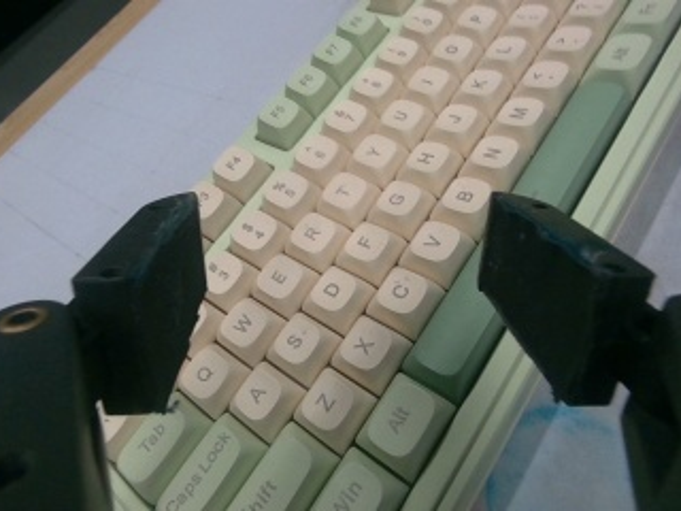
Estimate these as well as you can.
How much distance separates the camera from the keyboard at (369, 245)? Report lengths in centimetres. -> about 14.6 cm
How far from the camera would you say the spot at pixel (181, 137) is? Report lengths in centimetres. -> about 26.2 cm
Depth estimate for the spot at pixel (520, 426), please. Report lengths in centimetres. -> about 13.5 cm
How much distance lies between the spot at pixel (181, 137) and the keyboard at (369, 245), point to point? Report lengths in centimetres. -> about 16.7 cm
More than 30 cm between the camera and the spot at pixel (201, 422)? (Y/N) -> N
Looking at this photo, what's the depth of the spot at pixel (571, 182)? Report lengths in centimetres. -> about 13.9 cm
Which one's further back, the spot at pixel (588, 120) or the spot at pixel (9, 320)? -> the spot at pixel (588, 120)
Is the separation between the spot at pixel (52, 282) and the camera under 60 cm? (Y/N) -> Y
